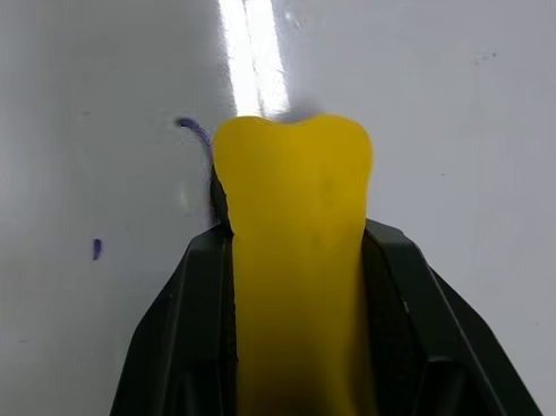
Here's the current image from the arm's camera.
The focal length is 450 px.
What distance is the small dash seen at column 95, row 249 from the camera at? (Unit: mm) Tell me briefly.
About 106 mm from the camera.
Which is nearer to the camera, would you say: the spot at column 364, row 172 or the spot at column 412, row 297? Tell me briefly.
Closer: the spot at column 412, row 297
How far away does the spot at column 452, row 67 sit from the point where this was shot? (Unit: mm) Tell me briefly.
It's 129 mm away.
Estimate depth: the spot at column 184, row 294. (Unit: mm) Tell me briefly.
68 mm.
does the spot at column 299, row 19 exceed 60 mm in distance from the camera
Yes
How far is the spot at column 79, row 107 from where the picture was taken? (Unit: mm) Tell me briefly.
The spot at column 79, row 107 sits about 107 mm away.
